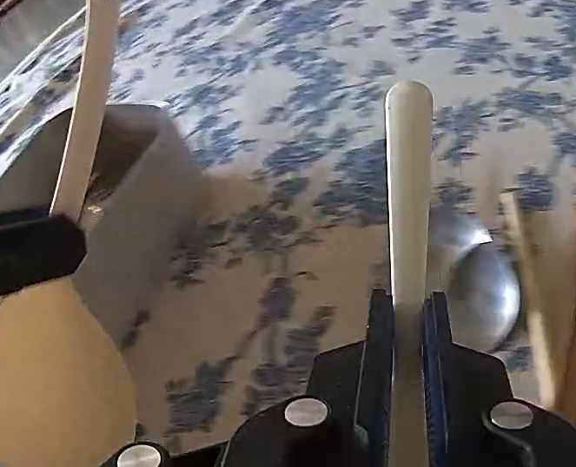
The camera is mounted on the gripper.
<question>Looking at this photo, is the spot at pixel 350,383 farther from the camera than the spot at pixel 282,257? Yes or no?</question>
<answer>No</answer>
<question>Looking at this photo, is the spot at pixel 479,49 farther from the camera than the spot at pixel 473,1? Yes or no?</question>
<answer>No</answer>
<question>Looking at this photo, is the spot at pixel 89,128 farther from the camera than the spot at pixel 168,287? Yes or no?</question>
<answer>No</answer>
<question>Tell me the distance between the camera and the spot at pixel 462,89. (Unit: m)</question>
<answer>0.290 m</answer>
